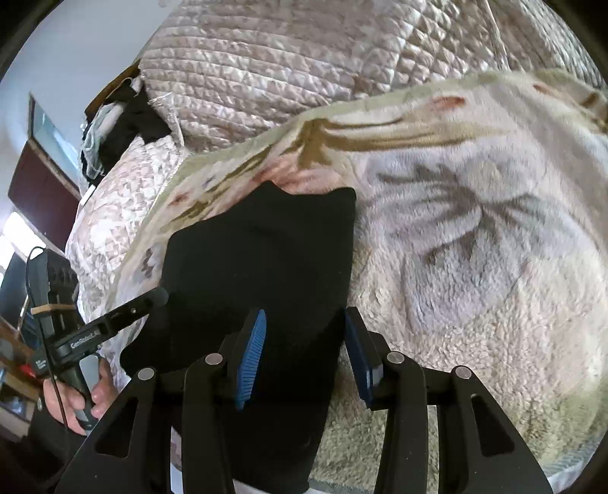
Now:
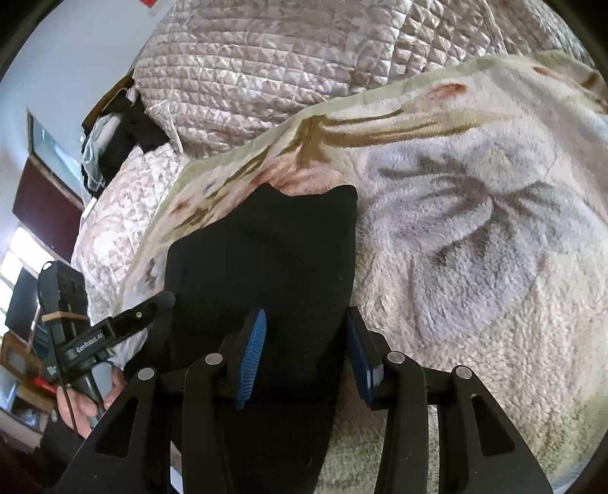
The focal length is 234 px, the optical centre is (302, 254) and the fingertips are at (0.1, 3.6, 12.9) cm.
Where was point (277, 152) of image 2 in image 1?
[279, 152]
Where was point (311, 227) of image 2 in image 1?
[313, 224]
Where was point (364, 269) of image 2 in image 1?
[360, 265]
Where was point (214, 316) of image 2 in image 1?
[214, 311]
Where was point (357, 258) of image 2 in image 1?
[354, 255]
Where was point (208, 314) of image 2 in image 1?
[207, 307]
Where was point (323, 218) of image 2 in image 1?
[324, 216]
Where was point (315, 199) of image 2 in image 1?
[316, 199]
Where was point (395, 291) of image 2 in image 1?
[389, 285]
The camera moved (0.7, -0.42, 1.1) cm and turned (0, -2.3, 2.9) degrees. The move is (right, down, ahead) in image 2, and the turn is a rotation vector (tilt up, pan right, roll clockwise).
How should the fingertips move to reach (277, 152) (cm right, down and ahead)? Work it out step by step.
Same point in image 1: (279, 152)
Lens distortion: small
Without the rotation = (279, 152) rotated by (0, 2.3, -2.9) degrees = (283, 153)
Shift in x = 283 - 277 = 6 px, too small to triangulate
Depth by eye ~ 30.2 cm
Right of the camera ~ -3.5 cm
Down from the camera ~ -14.2 cm
From the fingertips = (right, down, depth) - fingertips = (-3.5, -14.2, 30.2) - (0.1, 3.6, 12.9) = (-3.6, -17.8, 17.3) cm
Would the fingertips close on that exact spot? no
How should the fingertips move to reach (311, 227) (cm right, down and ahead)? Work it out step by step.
Same point in image 1: (313, 224)
Lens distortion: small
Without the rotation = (313, 224) rotated by (0, 2.3, -2.9) degrees = (321, 223)
Shift in x = 321 - 311 = 10 px
Pixels from centre = 321 - 302 = 19 px
Depth = (focal length * move right - pixels from centre * move ahead) / shift = (234 * 0.7 - 19 * 1.1) / 10 = (163.8 - 20.9) / 10 = 142.9 / 10 = 14.3 cm
Right of the camera = (x - centre x) * depth / focal length = (311 - 302) * 14.3 / 234 = 0.6 cm
Down from the camera = (y - centre y) * depth / focal length = (227 - 254) * 14.3 / 234 = -1.7 cm
From the fingertips = (right, down, depth) - fingertips = (0.6, -1.7, 14.3) - (0.1, 3.6, 12.9) = (0.5, -5.3, 1.4) cm
Would the fingertips close on that exact spot? no
